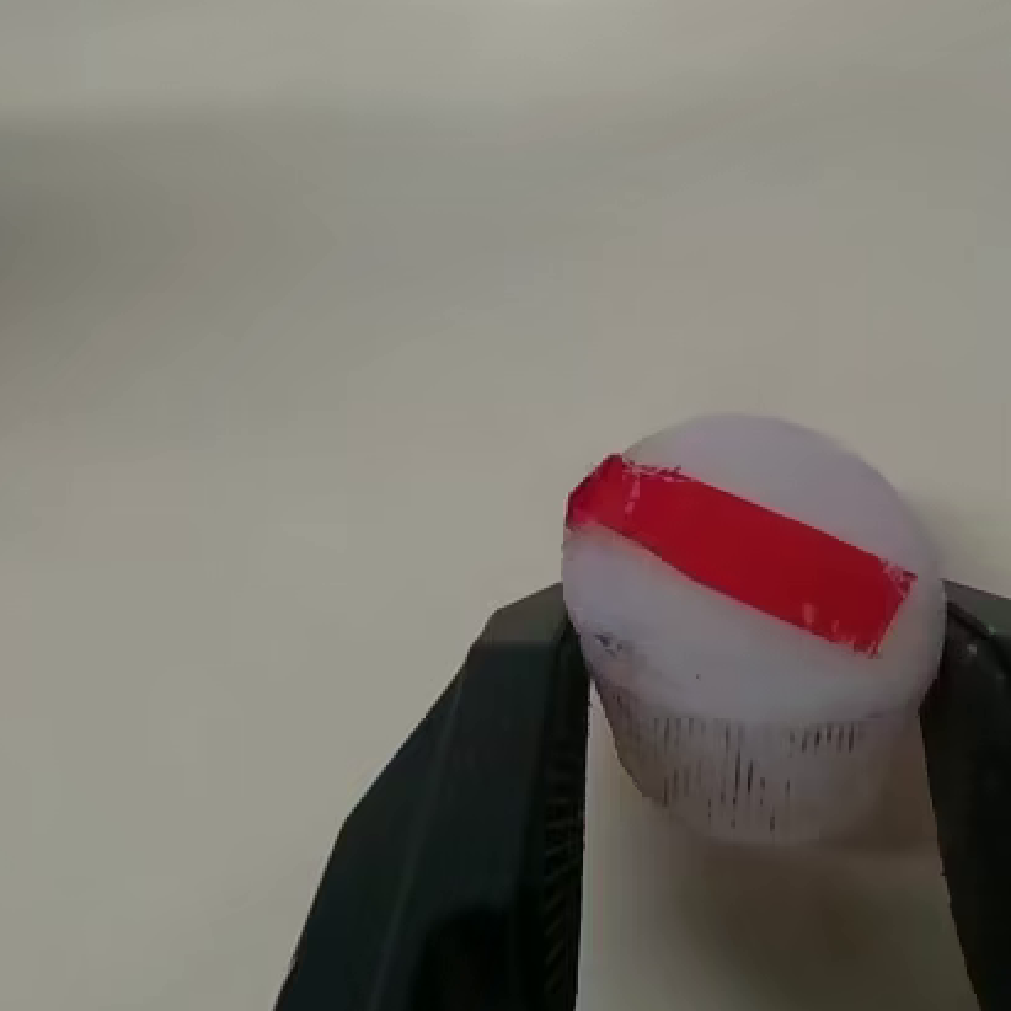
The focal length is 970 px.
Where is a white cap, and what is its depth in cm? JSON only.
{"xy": [753, 626], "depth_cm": 7.5}
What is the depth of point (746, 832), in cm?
8.5
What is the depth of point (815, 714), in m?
0.075
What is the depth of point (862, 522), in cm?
7.8
